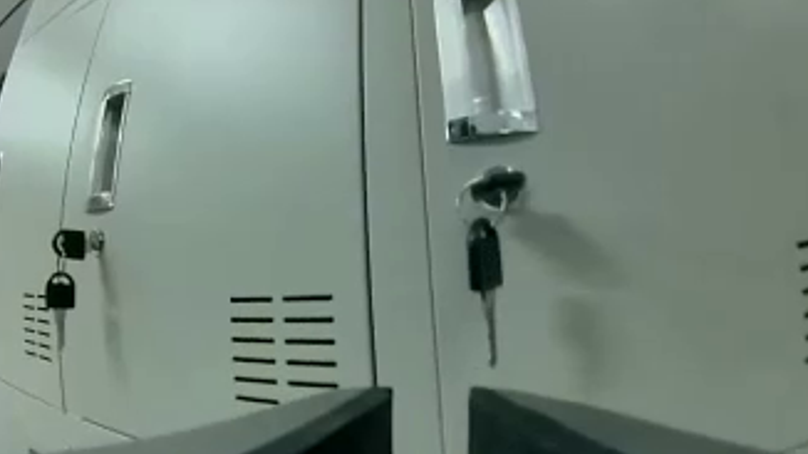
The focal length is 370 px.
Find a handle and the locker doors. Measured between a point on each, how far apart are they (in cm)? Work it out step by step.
Handle: pixel (479, 50), depth ≈ 18.4 cm
Locker doors: pixel (677, 199), depth ≈ 15.1 cm
Gap across the image ≈ 11.6 cm
Depth gap = 18.4 - 15.1 = 3.3 cm
Total distance = √(gap across the image² + depth gap²) = √(11.6² + 3.3²) = 12.1 cm
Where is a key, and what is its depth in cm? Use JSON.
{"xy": [484, 254], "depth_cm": 15.5}
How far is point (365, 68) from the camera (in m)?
0.199
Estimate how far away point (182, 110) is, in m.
0.229
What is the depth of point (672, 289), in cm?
14.5
